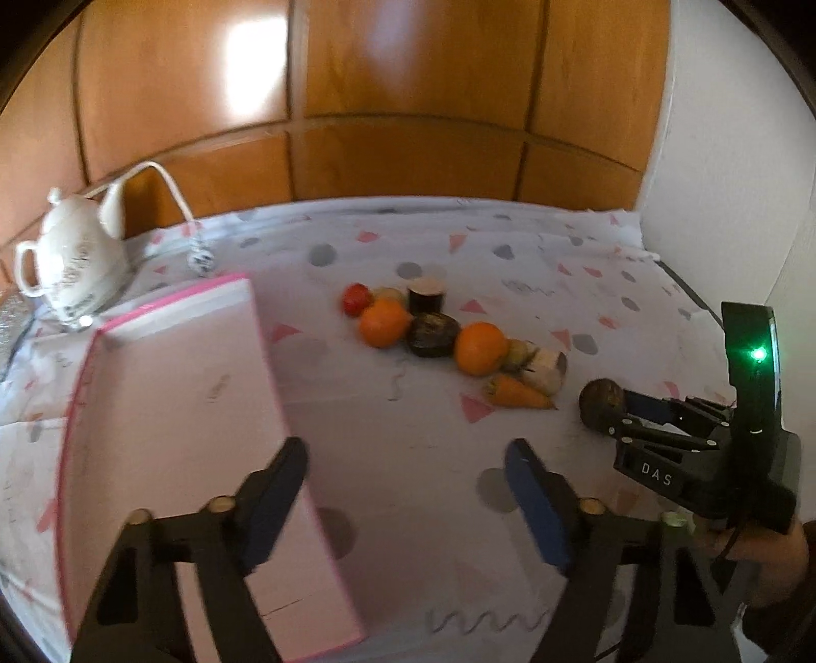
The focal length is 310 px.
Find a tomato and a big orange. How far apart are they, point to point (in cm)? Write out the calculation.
Tomato: pixel (358, 298), depth ≈ 26.6 cm
Big orange: pixel (480, 351), depth ≈ 21.9 cm
Gap in the image plane ≈ 10.5 cm
Depth gap = 26.6 - 21.9 = 4.7 cm
Total distance = sqrt(gap in the image plane^2 + depth gap^2) = sqrt(10.5^2 + 4.7^2) = 11.5 cm
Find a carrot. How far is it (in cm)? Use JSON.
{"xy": [505, 392], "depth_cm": 21.1}
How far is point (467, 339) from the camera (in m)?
0.223
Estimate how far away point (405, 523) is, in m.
0.152
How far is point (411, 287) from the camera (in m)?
0.278
